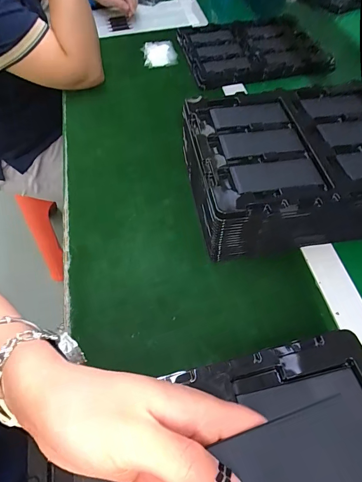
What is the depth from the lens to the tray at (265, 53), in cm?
67.8
